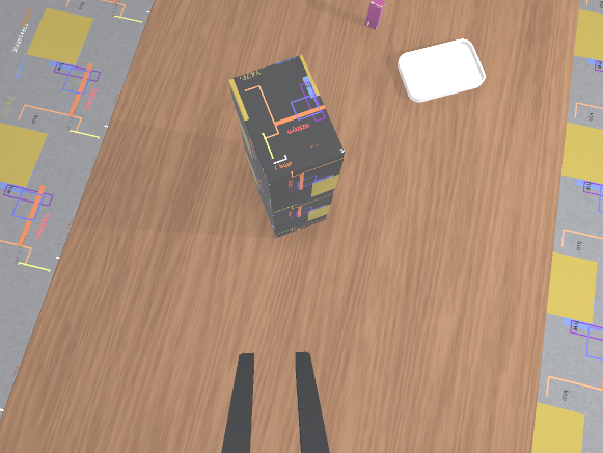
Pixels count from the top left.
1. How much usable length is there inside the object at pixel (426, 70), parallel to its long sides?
11 centimeters
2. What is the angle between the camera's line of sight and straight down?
13°
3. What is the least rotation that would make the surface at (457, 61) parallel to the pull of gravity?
90°
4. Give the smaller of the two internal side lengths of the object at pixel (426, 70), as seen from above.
7 centimeters
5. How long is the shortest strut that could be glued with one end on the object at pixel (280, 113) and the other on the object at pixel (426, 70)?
18 centimeters
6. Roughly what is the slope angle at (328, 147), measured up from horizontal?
0°
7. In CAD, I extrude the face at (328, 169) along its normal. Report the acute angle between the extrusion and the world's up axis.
90°
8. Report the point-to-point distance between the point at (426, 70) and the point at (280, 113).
37 centimeters
